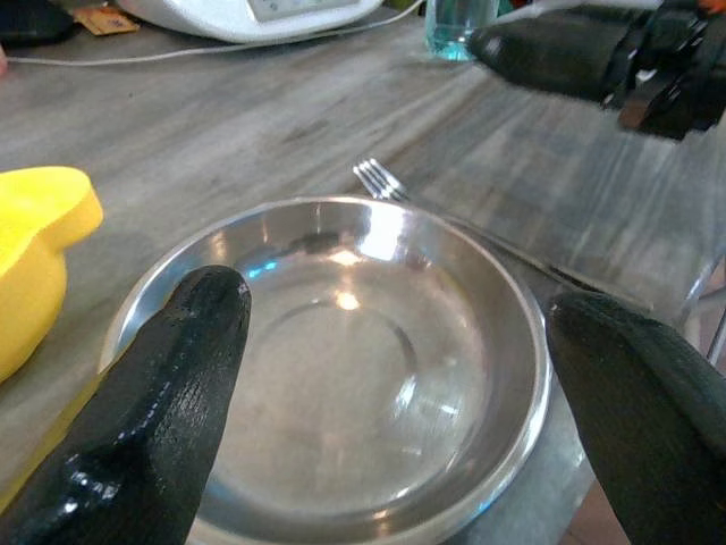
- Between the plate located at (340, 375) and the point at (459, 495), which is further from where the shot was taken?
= plate located at (340, 375)
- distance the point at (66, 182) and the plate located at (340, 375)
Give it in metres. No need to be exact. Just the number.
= 0.14
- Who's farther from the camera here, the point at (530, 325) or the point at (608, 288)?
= point at (608, 288)
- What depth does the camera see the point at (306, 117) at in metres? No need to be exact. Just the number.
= 0.36
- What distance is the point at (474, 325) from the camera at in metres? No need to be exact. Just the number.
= 0.20
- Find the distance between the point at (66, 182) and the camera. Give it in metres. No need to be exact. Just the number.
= 0.19
